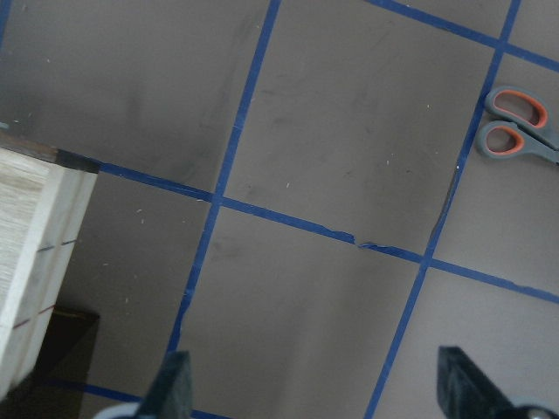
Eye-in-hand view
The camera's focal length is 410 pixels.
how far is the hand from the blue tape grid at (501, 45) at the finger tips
Approximately 410 mm.
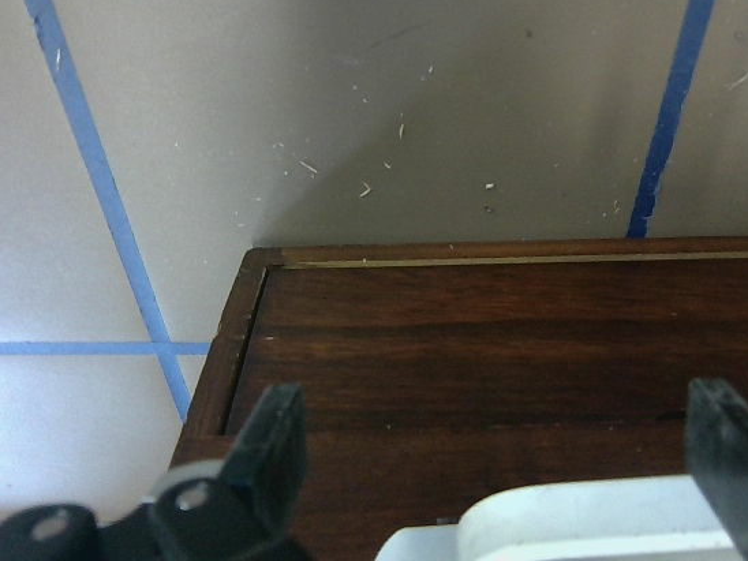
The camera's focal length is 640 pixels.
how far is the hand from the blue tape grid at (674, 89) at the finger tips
Approximately 157 mm.
